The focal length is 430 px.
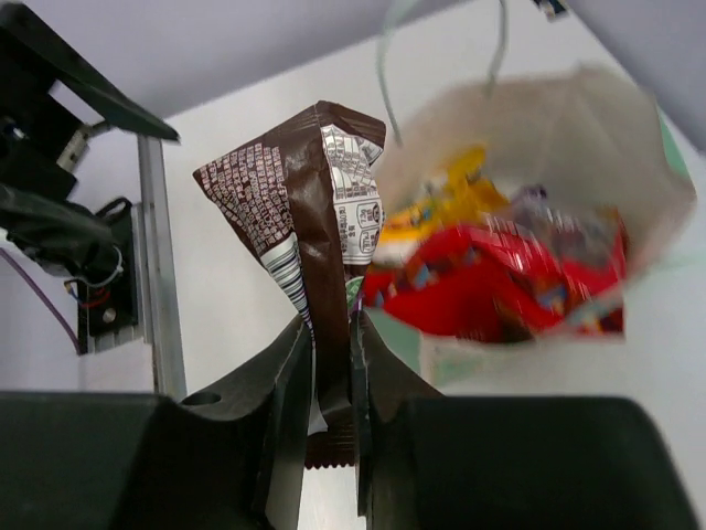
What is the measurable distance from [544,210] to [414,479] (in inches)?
9.81

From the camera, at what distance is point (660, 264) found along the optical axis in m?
0.484

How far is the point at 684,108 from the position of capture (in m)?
0.546

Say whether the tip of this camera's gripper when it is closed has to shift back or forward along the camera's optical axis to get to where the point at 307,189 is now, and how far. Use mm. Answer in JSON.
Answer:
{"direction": "back", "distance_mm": 31}

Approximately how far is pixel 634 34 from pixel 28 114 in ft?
2.313

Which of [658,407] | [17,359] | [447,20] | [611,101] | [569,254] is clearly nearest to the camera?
[569,254]

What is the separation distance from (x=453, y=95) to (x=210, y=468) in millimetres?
302

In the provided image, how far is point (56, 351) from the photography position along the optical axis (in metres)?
0.606

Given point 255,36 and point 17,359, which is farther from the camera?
point 255,36

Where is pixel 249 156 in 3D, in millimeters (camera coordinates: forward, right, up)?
(124, -30, 33)

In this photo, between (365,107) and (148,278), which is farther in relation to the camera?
(365,107)

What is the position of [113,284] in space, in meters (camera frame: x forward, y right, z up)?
(0.627, -0.351, -0.019)

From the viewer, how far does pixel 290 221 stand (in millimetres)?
119

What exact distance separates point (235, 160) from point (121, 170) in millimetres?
718

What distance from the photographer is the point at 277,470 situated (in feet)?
0.237

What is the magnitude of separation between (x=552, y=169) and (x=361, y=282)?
1.077 feet

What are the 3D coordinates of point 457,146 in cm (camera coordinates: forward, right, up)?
(34.7, 8.4, 10.1)

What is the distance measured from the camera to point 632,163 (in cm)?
29.8

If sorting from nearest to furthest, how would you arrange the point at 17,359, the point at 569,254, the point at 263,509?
the point at 263,509 → the point at 569,254 → the point at 17,359

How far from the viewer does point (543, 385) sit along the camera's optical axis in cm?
45.7

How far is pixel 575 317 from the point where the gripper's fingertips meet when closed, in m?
0.127

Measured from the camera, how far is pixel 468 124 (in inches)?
12.99

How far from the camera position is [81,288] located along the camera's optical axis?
2.047 ft

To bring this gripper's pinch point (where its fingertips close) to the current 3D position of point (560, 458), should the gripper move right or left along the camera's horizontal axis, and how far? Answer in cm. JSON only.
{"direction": "right", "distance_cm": 2.2}

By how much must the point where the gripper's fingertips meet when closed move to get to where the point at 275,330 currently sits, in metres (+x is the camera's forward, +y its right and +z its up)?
(0.398, -0.093, -0.058)

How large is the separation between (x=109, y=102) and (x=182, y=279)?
0.339 m

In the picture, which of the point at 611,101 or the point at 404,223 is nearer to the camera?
the point at 611,101
